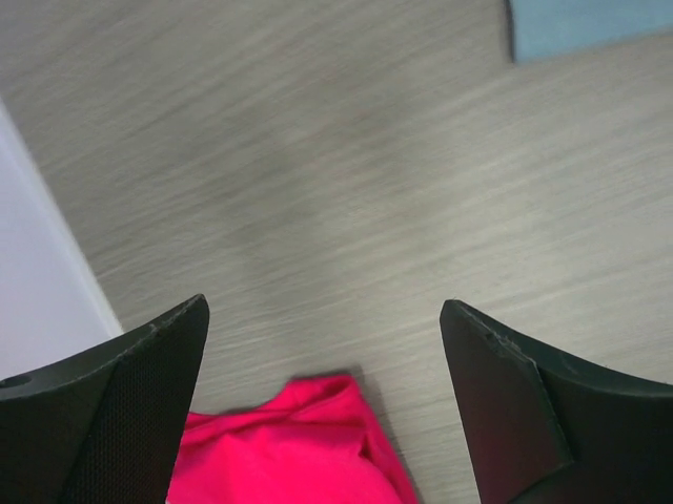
<question>How far left or right of the fingertips is the blue cloth at pixel x=550, y=26?</question>
<answer>0.138 m to the right to line up with the blue cloth at pixel x=550, y=26.</answer>
<question>The blue cloth at pixel x=550, y=26: how far in front of the fingers, along the direction the hand points?</question>
<answer>Around 0.191 m forward.</answer>
